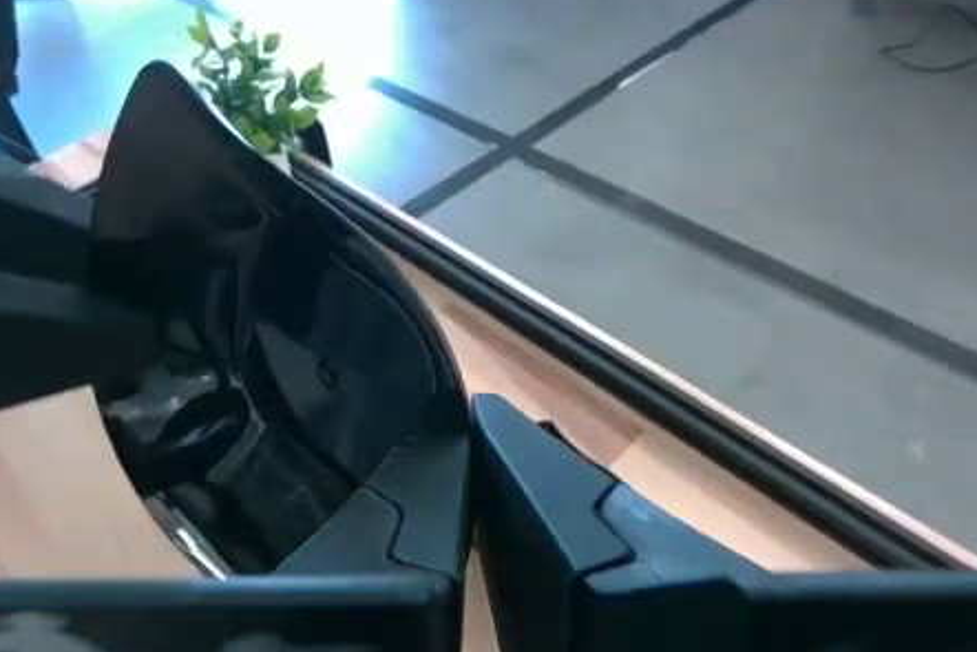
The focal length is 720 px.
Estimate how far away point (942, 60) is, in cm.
233.0
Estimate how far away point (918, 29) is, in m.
2.484
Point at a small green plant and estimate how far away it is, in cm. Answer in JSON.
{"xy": [268, 100], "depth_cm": 57.2}
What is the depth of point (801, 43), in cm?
249.6
